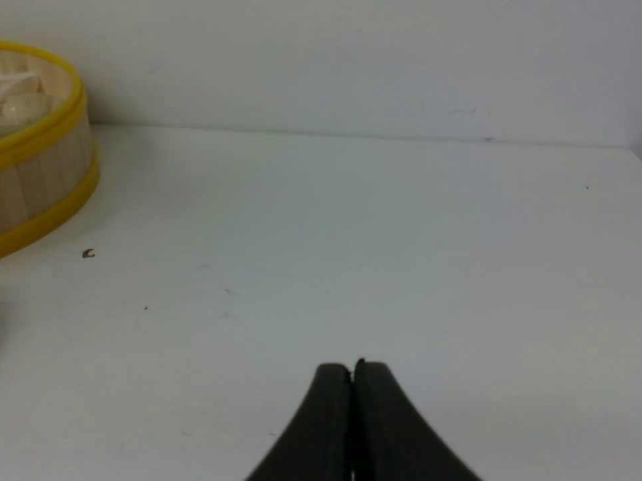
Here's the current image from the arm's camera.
The range from the camera to the surface at (609,91) is 51.9 cm.
In this image, the depth of the surface at (377,137) is roughly 55.3 cm.
The estimated depth of the surface at (5,343) from the camera is 33.0 cm.
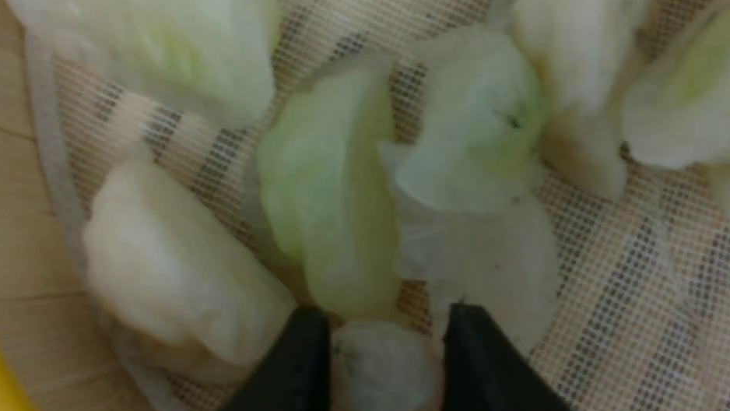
The range from the camera to the surface at (377,2) is 14.3 cm.
In this image, the depth of the surface at (491,361) is roughly 9.6 cm.
The estimated depth of the surface at (273,171) from the camera is 12.1 cm.
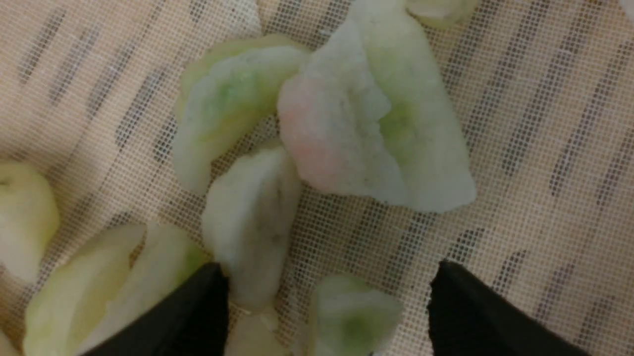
The range from the camera to the surface at (371,33) is 11.4 cm.
In this image, the depth of the surface at (266,64) is roughly 11.6 cm.
The estimated depth of the surface at (544,99) from the camera is 13.6 cm.
